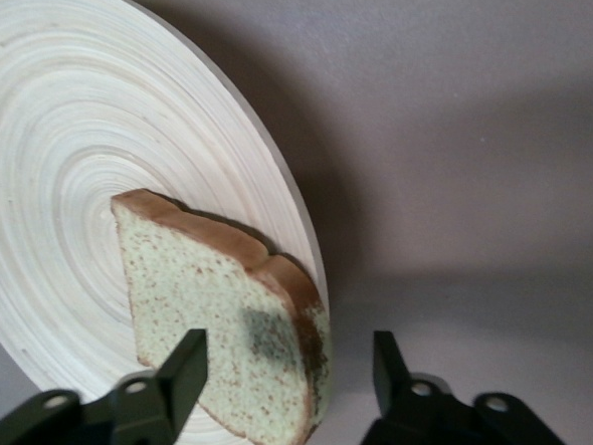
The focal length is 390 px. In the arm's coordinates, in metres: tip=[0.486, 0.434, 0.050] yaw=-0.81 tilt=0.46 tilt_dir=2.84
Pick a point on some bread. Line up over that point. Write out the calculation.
Bread: pixel (198, 273)
Going straight down, the gripper lands at: (292, 347)
Offset right in the picture ≈ -0.057 m
Offset up in the picture ≈ 0.017 m
Picture right, in the arm's axes = (cos(yaw), sin(yaw)) = (cos(-0.81), sin(-0.81)) = (0.689, -0.724)
Picture up, in the arm's axes = (-sin(yaw), cos(yaw)) = (0.724, 0.689)
Move = offset right · picture right + offset up · picture up = -0.057 · (0.689, -0.724) + 0.017 · (0.724, 0.689) = (-0.027, 0.053) m
New position = tip + move = (0.486, 0.434) + (-0.027, 0.053) = (0.459, 0.487) m
Distance to move = √((-0.027)² + 0.053²) = 0.059 m
Lined up before the move (within 0.02 m)? 0.059 ≥ 0.02, so no
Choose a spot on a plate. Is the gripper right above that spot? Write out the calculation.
Plate: pixel (111, 105)
Going straight down, the gripper lands at: (292, 347)
Offset right in the picture ≈ -0.122 m
Offset up in the picture ≈ 0.094 m
Picture right, in the arm's axes = (cos(yaw), sin(yaw)) = (cos(-0.81), sin(-0.81)) = (0.689, -0.724)
Picture up, in the arm's axes = (-sin(yaw), cos(yaw)) = (0.724, 0.689)
Move = offset right · picture right + offset up · picture up = -0.122 · (0.689, -0.724) + 0.094 · (0.724, 0.689) = (-0.016, 0.153) m
New position = tip + move = (0.486, 0.434) + (-0.016, 0.153) = (0.470, 0.587) m
Distance to move = √((-0.016)² + 0.153²) = 0.154 m
Lined up (within 0.02 m)? 0.154 ≥ 0.02, so no
